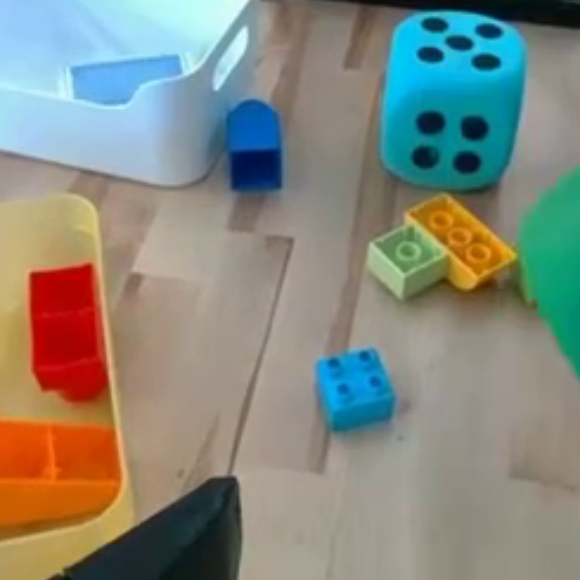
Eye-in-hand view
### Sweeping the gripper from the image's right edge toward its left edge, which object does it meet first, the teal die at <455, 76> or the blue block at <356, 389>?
The teal die.

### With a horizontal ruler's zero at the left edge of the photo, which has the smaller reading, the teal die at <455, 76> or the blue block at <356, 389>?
The blue block.

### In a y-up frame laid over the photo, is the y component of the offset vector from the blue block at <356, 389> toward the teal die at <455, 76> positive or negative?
Positive.

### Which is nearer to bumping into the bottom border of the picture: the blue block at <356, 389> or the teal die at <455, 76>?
The blue block.

